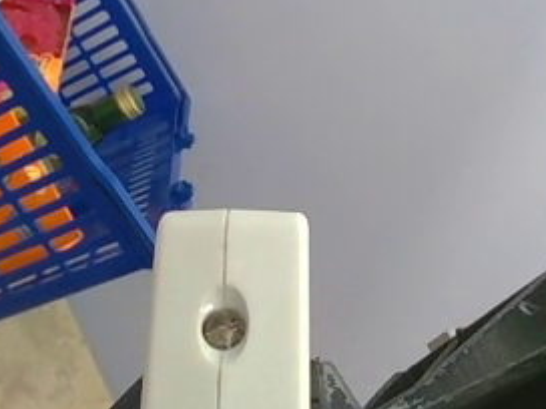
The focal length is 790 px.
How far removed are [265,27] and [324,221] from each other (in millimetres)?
216

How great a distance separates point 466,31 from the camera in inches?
31.64

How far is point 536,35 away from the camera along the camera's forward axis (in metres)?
0.791

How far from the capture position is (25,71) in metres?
0.423

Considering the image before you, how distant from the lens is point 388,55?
817 mm

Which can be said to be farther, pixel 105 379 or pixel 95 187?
pixel 105 379

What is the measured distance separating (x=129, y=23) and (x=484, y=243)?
0.419m

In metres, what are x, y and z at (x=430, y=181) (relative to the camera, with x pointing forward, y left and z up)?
(0.801, -0.162, 0.023)

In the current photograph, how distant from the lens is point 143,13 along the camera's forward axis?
2.850 ft

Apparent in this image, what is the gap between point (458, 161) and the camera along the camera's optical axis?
2.616 feet

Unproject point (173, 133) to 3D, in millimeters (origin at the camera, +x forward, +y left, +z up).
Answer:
(721, 90, 64)

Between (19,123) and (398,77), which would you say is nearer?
(19,123)

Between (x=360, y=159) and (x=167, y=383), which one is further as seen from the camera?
(x=360, y=159)

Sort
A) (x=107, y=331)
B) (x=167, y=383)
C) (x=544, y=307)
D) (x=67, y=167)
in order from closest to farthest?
1. (x=167, y=383)
2. (x=544, y=307)
3. (x=67, y=167)
4. (x=107, y=331)

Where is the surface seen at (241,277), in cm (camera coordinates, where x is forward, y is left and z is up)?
(9.5, 0.4, -0.9)

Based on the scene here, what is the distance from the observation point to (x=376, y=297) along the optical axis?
2.638 feet

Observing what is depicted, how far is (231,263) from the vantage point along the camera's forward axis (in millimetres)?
96

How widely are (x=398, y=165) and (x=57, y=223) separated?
0.413 m

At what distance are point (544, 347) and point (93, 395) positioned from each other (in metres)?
0.649

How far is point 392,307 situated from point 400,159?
0.153 meters

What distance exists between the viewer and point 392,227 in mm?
805

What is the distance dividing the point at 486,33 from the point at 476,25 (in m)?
0.013

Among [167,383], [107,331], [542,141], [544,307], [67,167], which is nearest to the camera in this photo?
[167,383]
